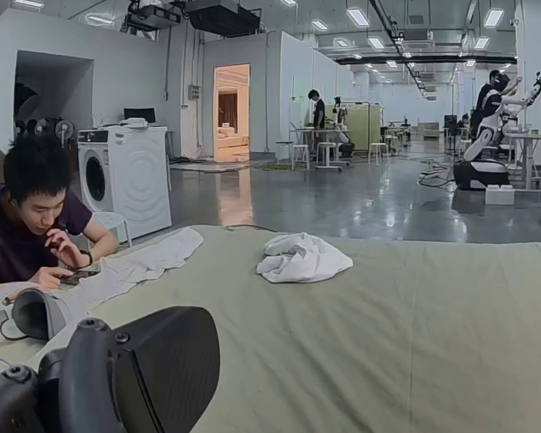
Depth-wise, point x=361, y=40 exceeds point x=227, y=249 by 5.8 metres.
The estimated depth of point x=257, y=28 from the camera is 6.7 metres.
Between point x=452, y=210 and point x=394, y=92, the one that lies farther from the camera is point x=394, y=92.
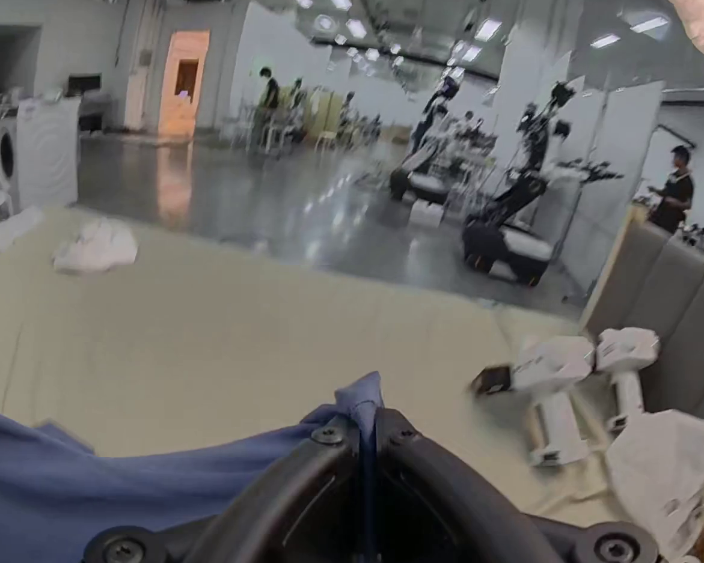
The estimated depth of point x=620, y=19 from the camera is 3.7 metres.
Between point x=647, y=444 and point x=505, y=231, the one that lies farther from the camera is point x=505, y=231.
